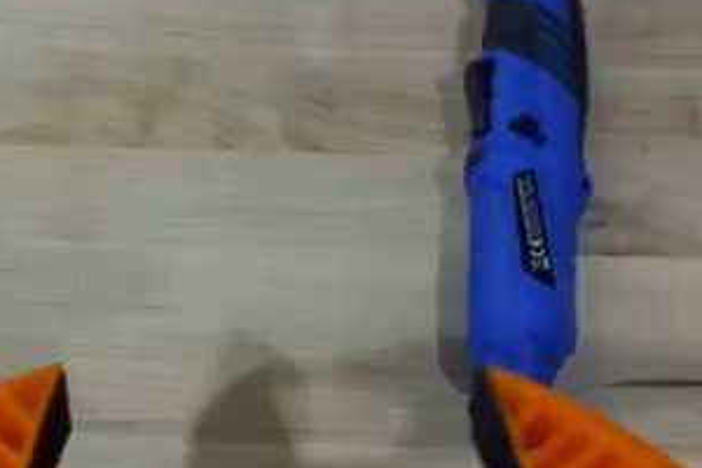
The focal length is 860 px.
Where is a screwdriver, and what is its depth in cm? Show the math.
Location: (525, 157)
Edges: (466, 161), (586, 161)
Size in pixels = 586 - 466 = 120 px
Real size ≈ 5.1 cm
Distance from the camera = focal length · real size / size in pixels = 860 · 5.1 / 120 = 36.5 cm
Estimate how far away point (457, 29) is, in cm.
41.3
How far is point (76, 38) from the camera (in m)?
0.419
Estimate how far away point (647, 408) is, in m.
0.397
